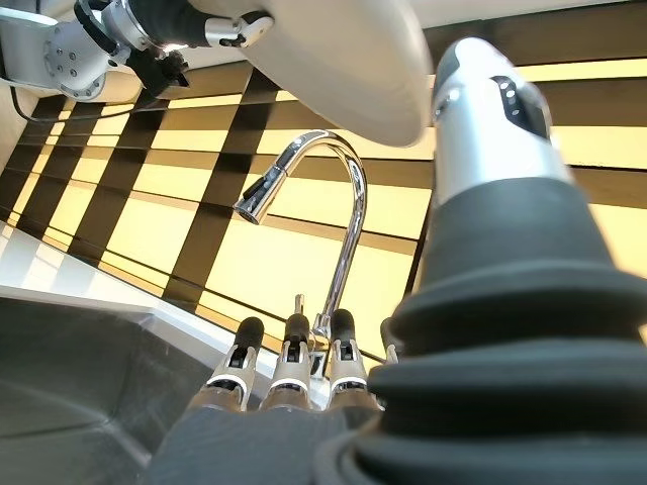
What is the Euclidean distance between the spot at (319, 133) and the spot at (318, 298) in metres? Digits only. 0.348
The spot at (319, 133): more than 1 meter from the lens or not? No.
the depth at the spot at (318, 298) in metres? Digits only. 0.662
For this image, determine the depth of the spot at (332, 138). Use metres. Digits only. 0.461
